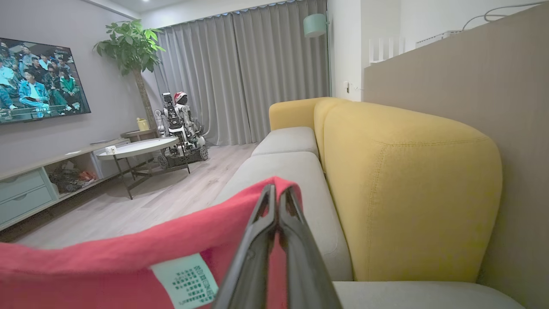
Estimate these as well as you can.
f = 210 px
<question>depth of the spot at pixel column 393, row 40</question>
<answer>The spot at pixel column 393, row 40 sits 1450 millimetres from the camera.</answer>
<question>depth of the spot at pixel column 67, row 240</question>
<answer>The spot at pixel column 67, row 240 sits 1477 millimetres from the camera.</answer>
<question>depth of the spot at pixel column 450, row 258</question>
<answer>The spot at pixel column 450, row 258 sits 437 millimetres from the camera.</answer>
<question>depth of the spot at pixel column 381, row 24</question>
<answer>The spot at pixel column 381, row 24 sits 1447 millimetres from the camera.</answer>
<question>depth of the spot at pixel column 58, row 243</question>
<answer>The spot at pixel column 58, row 243 sits 1445 millimetres from the camera.</answer>
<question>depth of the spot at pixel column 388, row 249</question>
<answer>The spot at pixel column 388, row 249 sits 457 millimetres from the camera.</answer>
